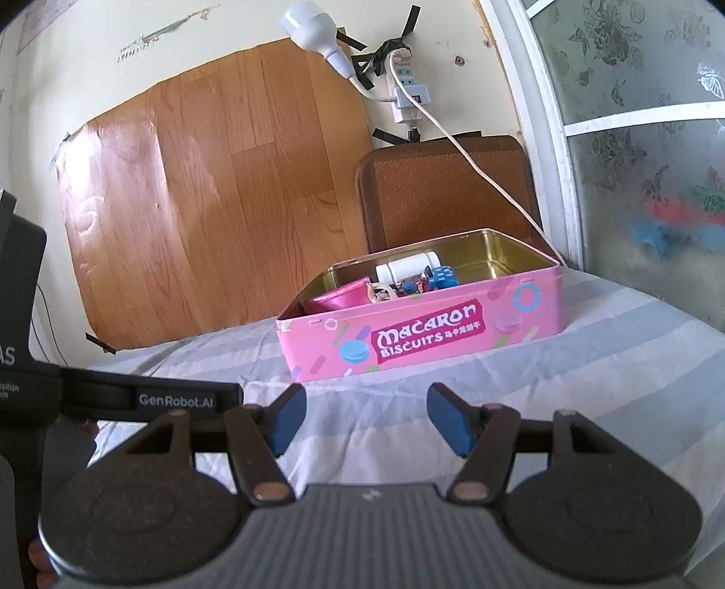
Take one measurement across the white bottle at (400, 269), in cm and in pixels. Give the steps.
True size ~ 10.8 cm
Edge pixels: (377, 277), (438, 258)
Size in pixels = sqrt((438 - 377)**2 + (277 - 258)**2) = 64 px
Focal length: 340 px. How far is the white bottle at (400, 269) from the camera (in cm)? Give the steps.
Depth = focal length * true size / size in pixels = 340 * 10.8 / 64 = 57.4 cm
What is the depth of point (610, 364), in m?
0.237
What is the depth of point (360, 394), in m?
0.304
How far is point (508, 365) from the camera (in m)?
0.285
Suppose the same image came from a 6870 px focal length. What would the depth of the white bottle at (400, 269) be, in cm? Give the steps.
Depth = focal length * true size / size in pixels = 6870 * 10.8 / 64 = 1159.3 cm
